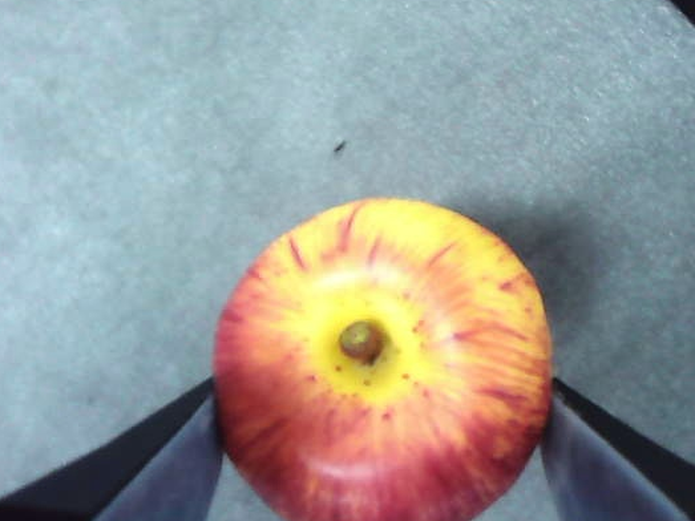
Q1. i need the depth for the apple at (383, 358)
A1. 4.2 in

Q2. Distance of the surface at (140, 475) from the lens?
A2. 3.5 in

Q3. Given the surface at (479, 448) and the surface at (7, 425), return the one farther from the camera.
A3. the surface at (7, 425)

